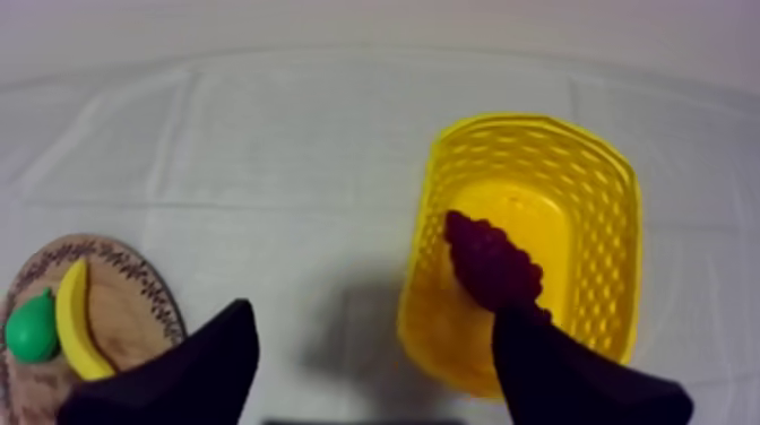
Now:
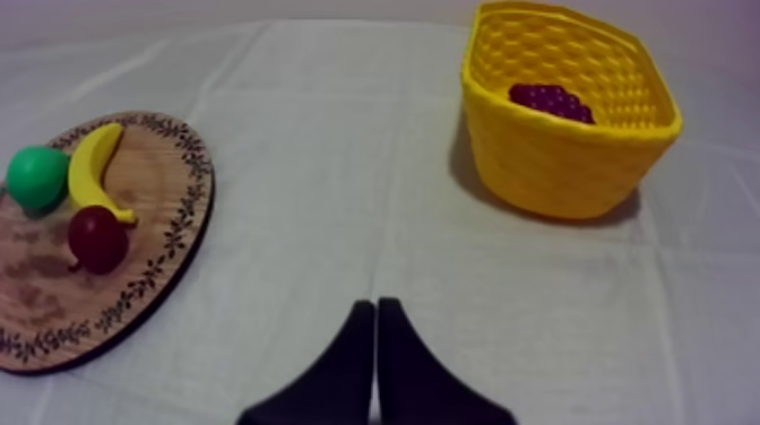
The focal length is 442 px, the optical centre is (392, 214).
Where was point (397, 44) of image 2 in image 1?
[351, 95]
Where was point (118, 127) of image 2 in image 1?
[83, 260]
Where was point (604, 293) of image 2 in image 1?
out of view
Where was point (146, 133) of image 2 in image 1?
[110, 268]
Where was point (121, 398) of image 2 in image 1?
out of view
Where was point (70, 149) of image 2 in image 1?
[47, 281]
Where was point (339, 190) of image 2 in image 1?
[298, 350]
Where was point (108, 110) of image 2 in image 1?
[64, 216]
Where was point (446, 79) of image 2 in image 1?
[405, 164]
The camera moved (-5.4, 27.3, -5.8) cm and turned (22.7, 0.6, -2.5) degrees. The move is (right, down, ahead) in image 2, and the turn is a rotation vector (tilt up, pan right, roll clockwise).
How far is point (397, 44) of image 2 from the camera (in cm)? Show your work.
In image 1: (351, 95)
Lens distortion: too large to triangulate
Depth by eye ≈ 53.0 cm
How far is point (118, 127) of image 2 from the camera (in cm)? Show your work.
In image 1: (83, 260)
Lens distortion: too large to triangulate
Depth by eye ≈ 38.8 cm
